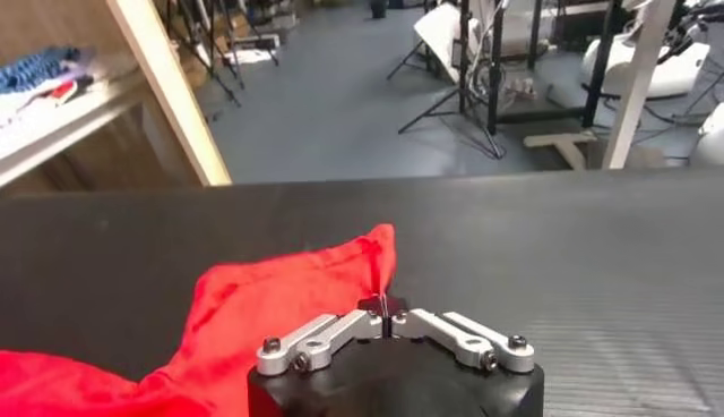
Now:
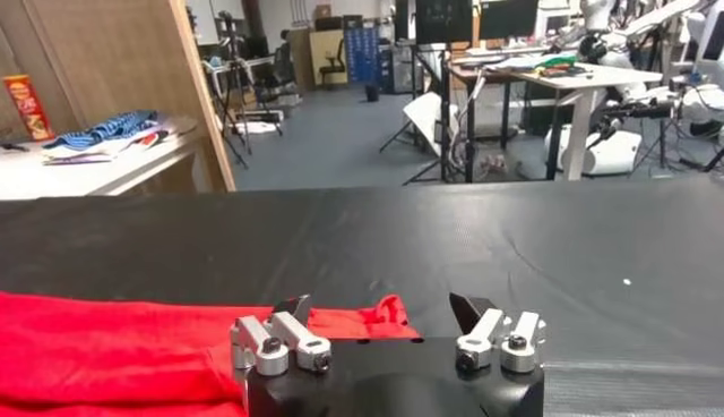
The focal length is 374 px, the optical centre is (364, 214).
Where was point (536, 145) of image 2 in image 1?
[571, 63]
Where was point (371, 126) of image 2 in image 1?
[377, 48]
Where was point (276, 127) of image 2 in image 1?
[271, 55]
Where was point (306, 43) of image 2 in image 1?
out of view
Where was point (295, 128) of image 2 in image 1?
[292, 55]
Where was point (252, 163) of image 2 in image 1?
[245, 100]
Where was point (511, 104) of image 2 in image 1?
[543, 14]
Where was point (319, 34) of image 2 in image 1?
out of view
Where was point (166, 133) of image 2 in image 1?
[91, 79]
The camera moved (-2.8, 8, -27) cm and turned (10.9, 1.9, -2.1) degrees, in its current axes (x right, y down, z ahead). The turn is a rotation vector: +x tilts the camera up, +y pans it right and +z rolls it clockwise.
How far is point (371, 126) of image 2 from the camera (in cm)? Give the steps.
Match in image 1: (377, 48)
Lens distortion: small
Corrected for the turn = (377, 48) rotated by (-10.9, -1.9, 2.1) degrees = (369, 128)
Parallax in x = 369 − 371 = -2 px, too small to triangulate
Depth by eye ≈ 429.6 cm
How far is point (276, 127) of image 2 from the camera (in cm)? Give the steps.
Match in image 1: (271, 55)
Lens distortion: small
Corrected for the turn = (271, 55) rotated by (-10.9, -1.9, 2.1) degrees = (268, 129)
Parallax in x = 268 − 276 = -8 px, too small to triangulate
Depth by eye ≈ 450.8 cm
